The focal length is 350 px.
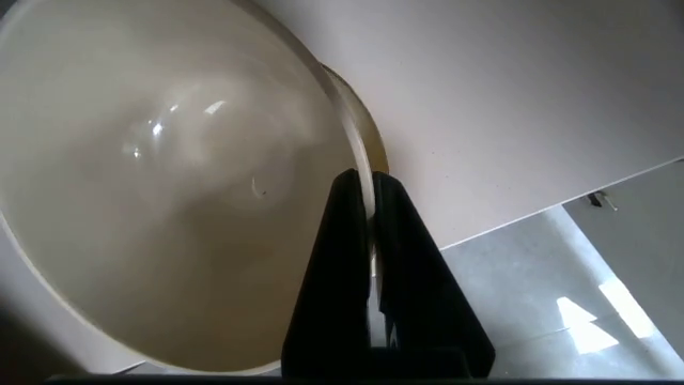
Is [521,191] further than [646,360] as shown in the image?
No

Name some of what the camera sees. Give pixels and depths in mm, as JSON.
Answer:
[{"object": "cream bowl", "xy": [160, 183], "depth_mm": 176}]

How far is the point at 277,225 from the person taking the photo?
0.174m

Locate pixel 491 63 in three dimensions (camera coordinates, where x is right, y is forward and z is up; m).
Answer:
(0.078, 0.182, 0.066)

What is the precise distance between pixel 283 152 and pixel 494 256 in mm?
492

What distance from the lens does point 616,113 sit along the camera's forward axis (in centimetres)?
16.5

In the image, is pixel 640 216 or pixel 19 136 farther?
pixel 640 216

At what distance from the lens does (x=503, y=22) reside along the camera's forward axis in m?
0.180

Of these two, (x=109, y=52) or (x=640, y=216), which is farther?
(x=640, y=216)

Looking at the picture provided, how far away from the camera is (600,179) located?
0.547 feet

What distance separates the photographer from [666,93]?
0.519 feet

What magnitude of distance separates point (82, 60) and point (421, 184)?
164mm

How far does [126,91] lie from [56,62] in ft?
0.089

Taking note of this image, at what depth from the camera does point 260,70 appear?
153 millimetres

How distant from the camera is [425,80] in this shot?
191mm

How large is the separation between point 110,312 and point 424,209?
0.158 metres

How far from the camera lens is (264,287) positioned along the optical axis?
0.538 feet

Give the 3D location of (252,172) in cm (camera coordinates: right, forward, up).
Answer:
(-4.4, 17.6, 0.9)
